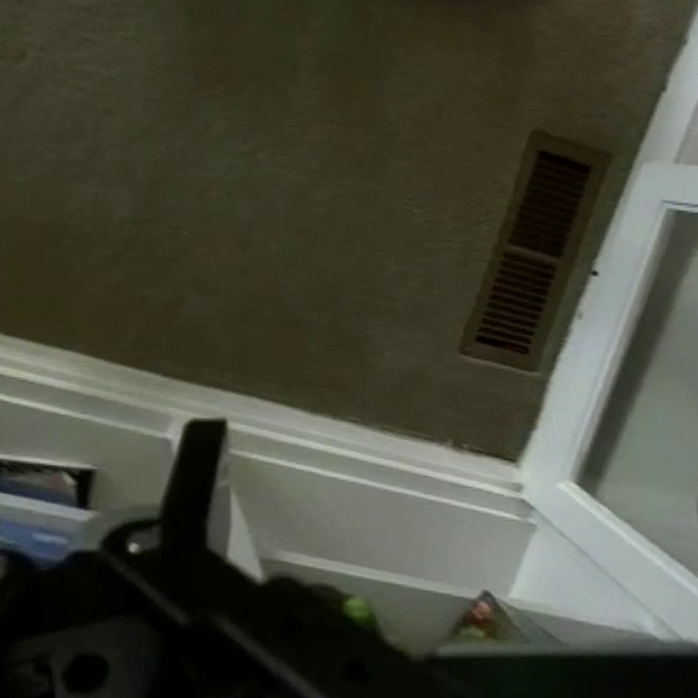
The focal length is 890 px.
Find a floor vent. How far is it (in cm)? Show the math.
Position in the image: (521, 305)
Edges: (503, 365), (577, 145)
Apparent span = sqrt((577 - 503)^2 + (365 - 145)^2) = 232 px
Physical span ≈ 32.7 cm
Depth = focal length * physical span / apparent span = 890 * 32.7 / 232 = 125.4 cm
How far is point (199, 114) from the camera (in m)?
1.125
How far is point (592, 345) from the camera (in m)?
1.279
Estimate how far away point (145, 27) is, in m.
1.087
